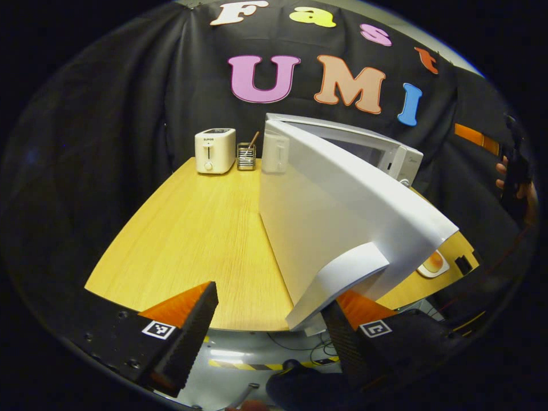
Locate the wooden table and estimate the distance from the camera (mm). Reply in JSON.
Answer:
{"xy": [197, 234], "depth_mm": 350}

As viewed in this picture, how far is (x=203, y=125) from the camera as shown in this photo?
0.719m

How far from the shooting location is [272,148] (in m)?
0.299

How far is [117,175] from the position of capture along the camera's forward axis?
475 millimetres

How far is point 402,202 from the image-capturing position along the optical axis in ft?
0.282

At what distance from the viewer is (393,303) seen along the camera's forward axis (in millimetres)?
233

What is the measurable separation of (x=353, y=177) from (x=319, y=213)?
5.9 cm

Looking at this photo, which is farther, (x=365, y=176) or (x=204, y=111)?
(x=204, y=111)

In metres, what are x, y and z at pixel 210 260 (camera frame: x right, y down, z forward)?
(-0.113, 0.111, 0.298)

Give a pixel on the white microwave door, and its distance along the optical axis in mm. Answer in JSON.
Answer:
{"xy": [339, 217], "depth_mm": 139}

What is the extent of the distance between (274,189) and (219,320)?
24.6 cm

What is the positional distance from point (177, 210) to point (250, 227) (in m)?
0.195

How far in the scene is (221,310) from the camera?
21.6cm

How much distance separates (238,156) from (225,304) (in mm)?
579

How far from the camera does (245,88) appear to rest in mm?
636

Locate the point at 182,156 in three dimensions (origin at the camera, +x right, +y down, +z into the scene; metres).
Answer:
(-0.439, -0.273, 0.780)

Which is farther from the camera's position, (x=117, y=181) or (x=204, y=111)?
(x=204, y=111)

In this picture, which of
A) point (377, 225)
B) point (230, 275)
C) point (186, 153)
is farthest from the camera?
point (186, 153)

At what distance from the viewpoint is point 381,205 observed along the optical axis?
98 mm
